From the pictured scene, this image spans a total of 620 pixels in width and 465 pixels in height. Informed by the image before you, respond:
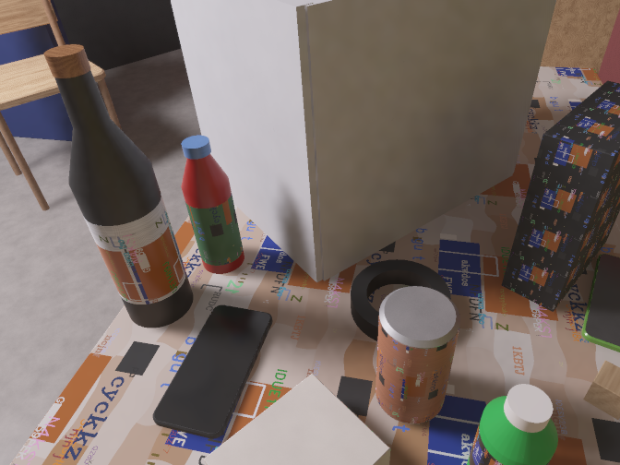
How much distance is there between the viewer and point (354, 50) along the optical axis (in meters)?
0.439

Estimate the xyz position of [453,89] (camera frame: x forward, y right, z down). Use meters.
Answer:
(0.552, 0.169, -0.168)

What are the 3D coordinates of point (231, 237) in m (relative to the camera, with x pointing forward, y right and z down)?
(0.586, -0.097, 0.006)

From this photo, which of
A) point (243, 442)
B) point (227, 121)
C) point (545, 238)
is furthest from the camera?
point (227, 121)

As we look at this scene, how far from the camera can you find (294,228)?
0.577 m

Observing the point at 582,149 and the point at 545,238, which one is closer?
the point at 582,149

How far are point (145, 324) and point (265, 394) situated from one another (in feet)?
0.559

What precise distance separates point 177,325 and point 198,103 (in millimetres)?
315

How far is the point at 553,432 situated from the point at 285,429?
0.683 ft

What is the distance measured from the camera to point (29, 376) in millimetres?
1344

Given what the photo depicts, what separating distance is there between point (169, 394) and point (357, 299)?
218 millimetres

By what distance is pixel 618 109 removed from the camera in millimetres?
465

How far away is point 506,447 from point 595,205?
0.241m

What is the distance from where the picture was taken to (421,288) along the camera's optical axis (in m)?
0.406

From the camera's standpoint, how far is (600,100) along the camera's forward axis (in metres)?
0.483

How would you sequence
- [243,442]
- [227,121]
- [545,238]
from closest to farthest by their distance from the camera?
[243,442] < [545,238] < [227,121]

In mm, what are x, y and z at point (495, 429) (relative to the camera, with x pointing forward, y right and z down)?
(341, 135, 143)

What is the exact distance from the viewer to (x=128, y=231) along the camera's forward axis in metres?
0.463

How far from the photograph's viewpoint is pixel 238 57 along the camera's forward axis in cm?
51.2

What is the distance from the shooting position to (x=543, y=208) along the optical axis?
1.554 ft

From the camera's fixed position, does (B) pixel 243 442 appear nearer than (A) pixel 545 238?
Yes

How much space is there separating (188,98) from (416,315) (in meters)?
2.652
